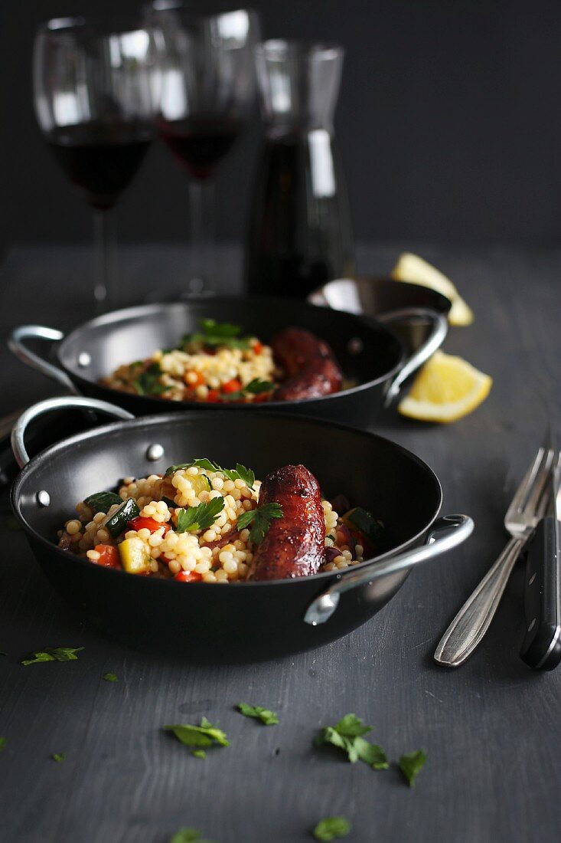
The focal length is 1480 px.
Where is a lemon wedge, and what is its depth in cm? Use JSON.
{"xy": [445, 389], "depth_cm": 94.8}
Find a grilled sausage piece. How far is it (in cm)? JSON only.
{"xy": [294, 526], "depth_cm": 66.1}
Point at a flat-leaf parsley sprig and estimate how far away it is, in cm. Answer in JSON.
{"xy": [216, 467], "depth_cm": 71.6}
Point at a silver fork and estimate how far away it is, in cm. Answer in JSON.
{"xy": [503, 565], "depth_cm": 74.0}
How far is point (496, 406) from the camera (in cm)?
97.1
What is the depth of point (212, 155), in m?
1.116
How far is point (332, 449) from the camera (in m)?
0.750
